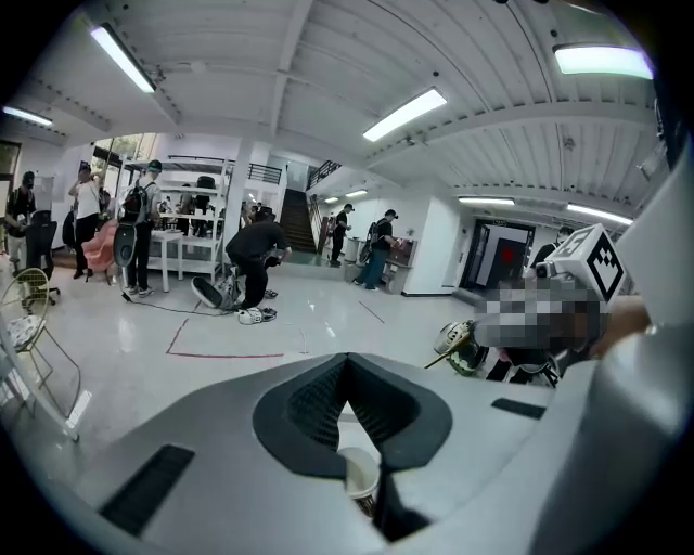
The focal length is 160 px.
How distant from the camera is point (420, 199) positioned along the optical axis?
3.390 meters

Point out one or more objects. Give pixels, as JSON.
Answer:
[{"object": "cup", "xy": [358, 472]}]

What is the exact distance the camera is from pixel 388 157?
8.388 feet

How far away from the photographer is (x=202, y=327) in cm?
125.7

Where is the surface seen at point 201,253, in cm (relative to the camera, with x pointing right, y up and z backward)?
(-293.2, 43.9, -270.2)

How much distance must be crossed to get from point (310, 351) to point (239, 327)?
78.3 cm

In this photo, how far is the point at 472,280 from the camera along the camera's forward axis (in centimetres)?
479.8

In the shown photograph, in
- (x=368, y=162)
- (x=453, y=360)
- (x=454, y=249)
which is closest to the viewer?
(x=453, y=360)

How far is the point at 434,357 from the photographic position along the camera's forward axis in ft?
5.264

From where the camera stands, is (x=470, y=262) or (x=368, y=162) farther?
(x=470, y=262)

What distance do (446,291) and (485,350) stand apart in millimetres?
3656

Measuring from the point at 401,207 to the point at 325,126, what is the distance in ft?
8.388

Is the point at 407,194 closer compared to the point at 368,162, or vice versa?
the point at 368,162

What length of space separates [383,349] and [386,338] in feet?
0.780

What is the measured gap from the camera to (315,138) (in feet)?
8.703

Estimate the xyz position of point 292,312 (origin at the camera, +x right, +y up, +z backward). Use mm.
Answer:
(-666, -497, -2019)

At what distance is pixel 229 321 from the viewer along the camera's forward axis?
4.891ft

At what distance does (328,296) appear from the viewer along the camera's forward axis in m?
2.793
